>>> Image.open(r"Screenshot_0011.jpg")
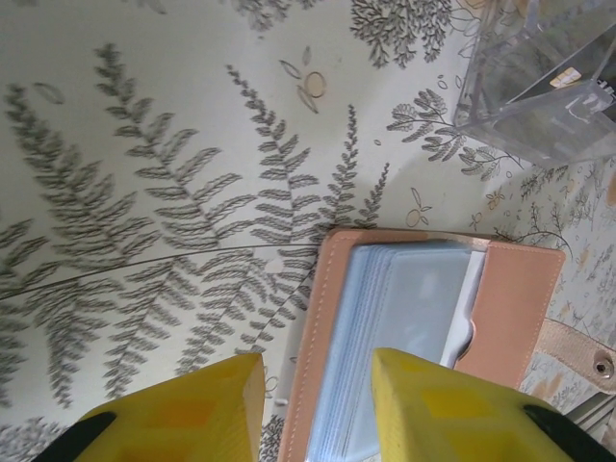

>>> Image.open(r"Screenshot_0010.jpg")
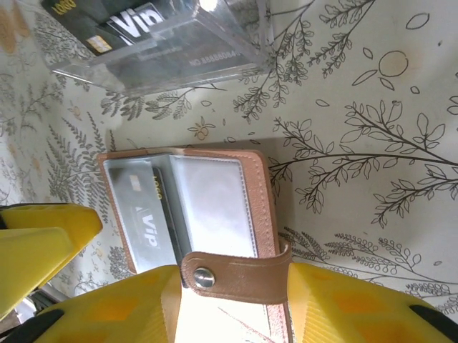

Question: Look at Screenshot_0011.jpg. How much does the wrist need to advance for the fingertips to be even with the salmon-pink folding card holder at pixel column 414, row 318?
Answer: About 5.4 cm.

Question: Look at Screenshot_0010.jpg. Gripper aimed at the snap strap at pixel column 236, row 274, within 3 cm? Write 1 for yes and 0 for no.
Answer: 1

